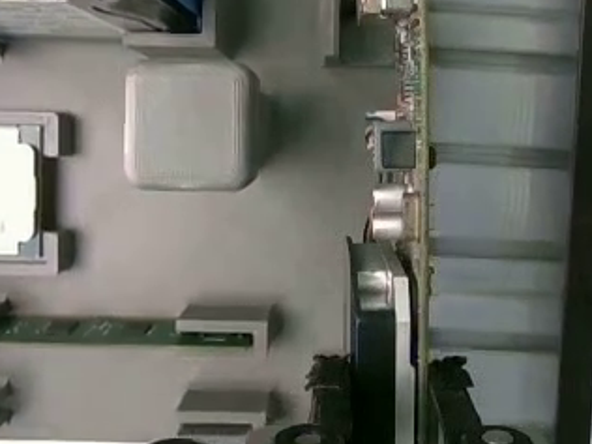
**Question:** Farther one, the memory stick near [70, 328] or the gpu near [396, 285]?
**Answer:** The memory stick

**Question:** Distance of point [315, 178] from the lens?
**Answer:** 0.308 metres

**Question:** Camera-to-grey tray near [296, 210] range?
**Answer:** 0.310 metres

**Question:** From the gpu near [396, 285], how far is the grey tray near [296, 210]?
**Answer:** 0.165 metres

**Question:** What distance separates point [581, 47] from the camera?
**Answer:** 0.282 metres

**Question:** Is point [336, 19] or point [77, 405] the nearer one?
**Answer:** Point [336, 19]

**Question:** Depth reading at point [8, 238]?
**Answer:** 0.303 metres

